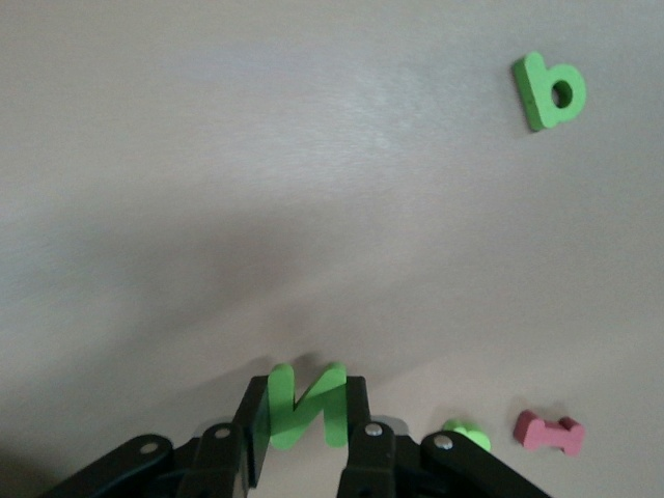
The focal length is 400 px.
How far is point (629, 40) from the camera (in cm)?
17.5
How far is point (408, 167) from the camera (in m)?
0.17
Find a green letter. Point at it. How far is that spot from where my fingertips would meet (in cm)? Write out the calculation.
Where the fingertips would meet: at (307, 396), depth ≈ 16.4 cm
Green letter: at (537, 82), depth ≈ 16.4 cm
Forward = object depth − fingertip depth = 16.4 − 16.4 = 0.0 cm
Right of the fingertips ≈ 9.5 cm
Down from the fingertips ≈ -12.9 cm
Distance = √(forward² + right² + down²) = √(0.0² + 9.5² + (-12.9)²) = 16.0 cm
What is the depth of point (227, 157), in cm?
15.7
